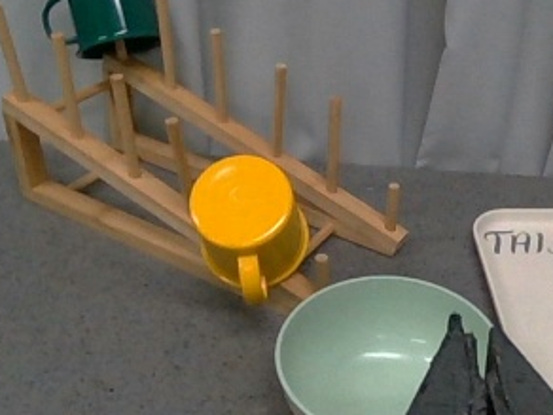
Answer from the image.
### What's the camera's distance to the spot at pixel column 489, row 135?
Somewhere near 70.2 centimeters.

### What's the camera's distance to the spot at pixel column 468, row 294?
Somewhere near 56.7 centimeters.

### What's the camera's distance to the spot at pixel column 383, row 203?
Somewhere near 67.7 centimeters.

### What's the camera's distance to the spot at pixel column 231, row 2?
Somewhere near 67.6 centimeters.

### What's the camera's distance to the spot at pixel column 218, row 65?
Somewhere near 64.3 centimeters.

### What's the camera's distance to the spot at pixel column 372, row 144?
Somewhere near 72.0 centimeters.

